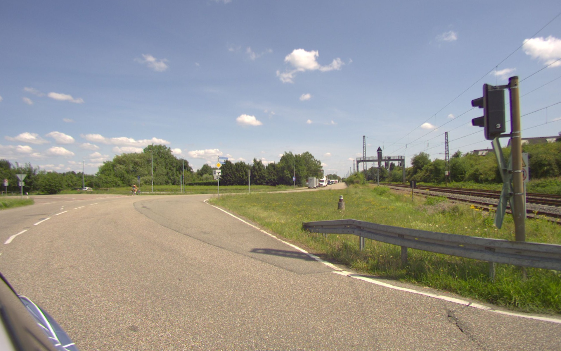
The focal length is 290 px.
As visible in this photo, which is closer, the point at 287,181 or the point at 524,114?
the point at 524,114

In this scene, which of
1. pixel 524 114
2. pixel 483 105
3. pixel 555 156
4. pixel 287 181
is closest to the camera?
pixel 524 114

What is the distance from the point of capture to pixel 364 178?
202 feet

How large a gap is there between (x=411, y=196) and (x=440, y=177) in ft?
205

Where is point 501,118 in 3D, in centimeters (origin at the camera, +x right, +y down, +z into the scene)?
(315, -77, 408)

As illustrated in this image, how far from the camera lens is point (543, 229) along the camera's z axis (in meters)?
6.98

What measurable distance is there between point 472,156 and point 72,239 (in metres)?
79.9

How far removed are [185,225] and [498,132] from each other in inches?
374

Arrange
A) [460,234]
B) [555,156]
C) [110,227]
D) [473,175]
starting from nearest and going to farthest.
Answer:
[460,234], [110,227], [555,156], [473,175]

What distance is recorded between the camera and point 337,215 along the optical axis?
1413 centimetres

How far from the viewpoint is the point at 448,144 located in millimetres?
57799

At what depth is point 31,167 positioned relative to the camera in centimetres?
5896

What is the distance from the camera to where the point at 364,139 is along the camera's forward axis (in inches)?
2417

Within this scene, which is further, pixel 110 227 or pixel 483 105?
pixel 110 227

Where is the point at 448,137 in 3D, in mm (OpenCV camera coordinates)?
(34082, -7121, 57736)

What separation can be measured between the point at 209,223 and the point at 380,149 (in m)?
38.2

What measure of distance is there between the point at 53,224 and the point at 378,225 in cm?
1294

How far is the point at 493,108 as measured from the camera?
4.08 meters

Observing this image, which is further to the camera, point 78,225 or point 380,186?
point 380,186

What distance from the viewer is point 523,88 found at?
402cm

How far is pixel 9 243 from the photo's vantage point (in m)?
7.83

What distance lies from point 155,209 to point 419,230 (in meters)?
14.7

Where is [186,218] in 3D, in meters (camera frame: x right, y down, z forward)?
(-3.79, 1.82, 12.34)
